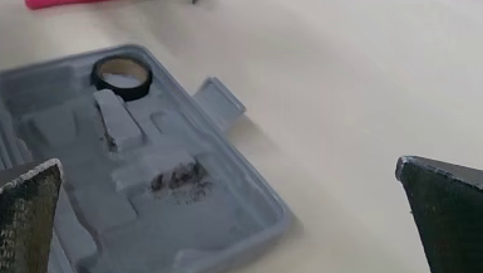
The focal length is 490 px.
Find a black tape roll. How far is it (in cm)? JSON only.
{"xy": [112, 72], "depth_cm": 36.1}
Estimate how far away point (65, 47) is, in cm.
40.9
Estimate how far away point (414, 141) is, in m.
0.34
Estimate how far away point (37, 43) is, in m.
0.41
